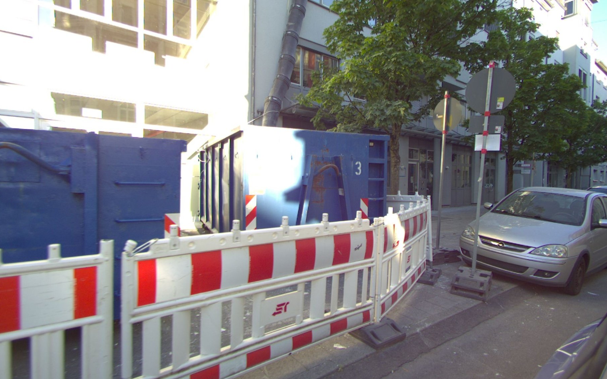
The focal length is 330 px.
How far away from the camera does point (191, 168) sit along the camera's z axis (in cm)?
1032

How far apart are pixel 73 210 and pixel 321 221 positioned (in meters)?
3.08

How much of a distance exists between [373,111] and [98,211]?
5293 millimetres

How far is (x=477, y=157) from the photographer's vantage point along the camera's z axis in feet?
65.0

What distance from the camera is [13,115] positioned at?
303 inches

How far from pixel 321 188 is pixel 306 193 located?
0.38 meters

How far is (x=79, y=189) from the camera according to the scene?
2539 millimetres

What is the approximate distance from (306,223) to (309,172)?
0.72 metres

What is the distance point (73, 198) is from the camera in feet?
8.80

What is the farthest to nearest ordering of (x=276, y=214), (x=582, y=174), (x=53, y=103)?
(x=582, y=174) > (x=53, y=103) > (x=276, y=214)

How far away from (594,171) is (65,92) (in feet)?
160

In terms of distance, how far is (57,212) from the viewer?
2.61m

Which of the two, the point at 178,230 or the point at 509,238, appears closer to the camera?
the point at 509,238

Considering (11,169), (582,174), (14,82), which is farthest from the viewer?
(582,174)

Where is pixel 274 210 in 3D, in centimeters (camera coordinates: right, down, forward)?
(-40, 28, 456)

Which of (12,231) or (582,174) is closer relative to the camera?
(12,231)

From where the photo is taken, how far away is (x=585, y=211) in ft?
17.0

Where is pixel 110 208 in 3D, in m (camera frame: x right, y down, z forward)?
(-1.64, 0.15, 2.82)

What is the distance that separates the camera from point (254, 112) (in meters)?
10.3

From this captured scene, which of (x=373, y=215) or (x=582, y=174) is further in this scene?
(x=582, y=174)

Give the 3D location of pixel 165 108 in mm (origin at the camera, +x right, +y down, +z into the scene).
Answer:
(-4356, -2476, 10431)

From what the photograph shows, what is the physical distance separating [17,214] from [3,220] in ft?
0.32

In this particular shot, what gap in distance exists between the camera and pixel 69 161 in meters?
2.56
